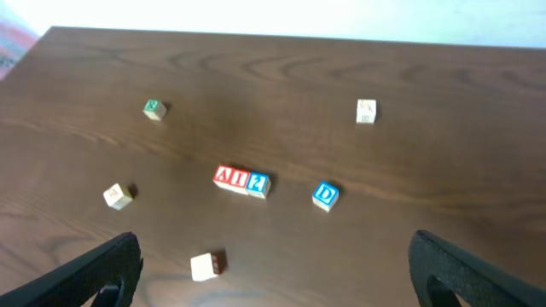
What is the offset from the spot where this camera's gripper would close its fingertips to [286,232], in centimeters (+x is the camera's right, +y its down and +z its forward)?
(2.5, 9.0, 33.4)

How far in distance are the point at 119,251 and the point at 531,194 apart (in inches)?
20.42

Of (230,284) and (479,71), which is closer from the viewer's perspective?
(230,284)

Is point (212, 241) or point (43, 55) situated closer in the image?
point (212, 241)

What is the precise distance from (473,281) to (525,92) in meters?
0.57

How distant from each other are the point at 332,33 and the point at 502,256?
501 millimetres

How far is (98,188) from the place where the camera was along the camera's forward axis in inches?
21.08

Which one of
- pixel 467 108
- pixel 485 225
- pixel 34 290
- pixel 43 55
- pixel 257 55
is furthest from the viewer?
pixel 43 55

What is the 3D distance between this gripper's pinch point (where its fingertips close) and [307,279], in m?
0.34

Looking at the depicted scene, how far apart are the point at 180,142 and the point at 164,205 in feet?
0.42

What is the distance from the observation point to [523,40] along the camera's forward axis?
0.51 m

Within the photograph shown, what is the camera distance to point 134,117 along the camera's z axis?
61.0cm

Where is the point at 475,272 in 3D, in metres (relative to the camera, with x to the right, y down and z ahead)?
(0.049, 0.029, 0.065)

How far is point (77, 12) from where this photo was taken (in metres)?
0.80

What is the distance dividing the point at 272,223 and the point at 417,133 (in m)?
0.29

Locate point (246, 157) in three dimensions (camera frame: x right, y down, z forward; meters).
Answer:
(-0.043, 0.010, 0.506)

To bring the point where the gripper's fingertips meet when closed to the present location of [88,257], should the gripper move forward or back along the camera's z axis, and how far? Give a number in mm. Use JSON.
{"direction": "back", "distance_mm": 19}

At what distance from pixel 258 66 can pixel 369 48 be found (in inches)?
9.46

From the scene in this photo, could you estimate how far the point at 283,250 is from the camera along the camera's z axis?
1.369 ft

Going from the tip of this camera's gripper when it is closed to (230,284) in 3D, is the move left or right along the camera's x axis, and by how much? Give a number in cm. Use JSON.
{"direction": "left", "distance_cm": 5.8}

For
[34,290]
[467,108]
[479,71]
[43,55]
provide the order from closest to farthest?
[34,290] → [467,108] → [479,71] → [43,55]

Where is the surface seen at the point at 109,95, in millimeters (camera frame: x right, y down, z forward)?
(-387, -137, 662)

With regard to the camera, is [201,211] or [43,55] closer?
[201,211]

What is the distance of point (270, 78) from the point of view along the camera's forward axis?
1.928 feet

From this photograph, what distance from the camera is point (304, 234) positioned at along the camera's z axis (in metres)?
0.42

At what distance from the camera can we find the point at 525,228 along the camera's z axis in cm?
37.1

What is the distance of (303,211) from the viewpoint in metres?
0.44
